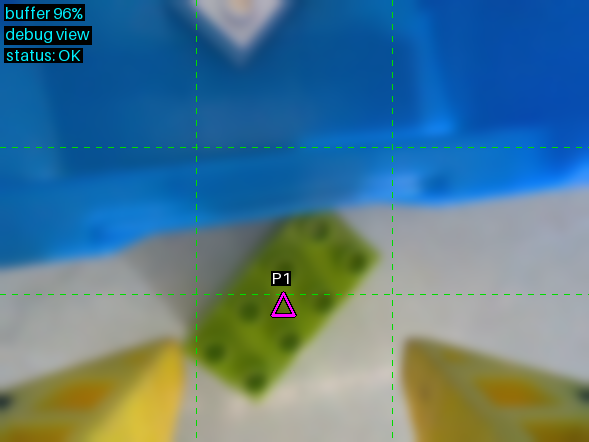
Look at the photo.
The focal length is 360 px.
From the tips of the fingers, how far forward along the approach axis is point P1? 2.3 cm
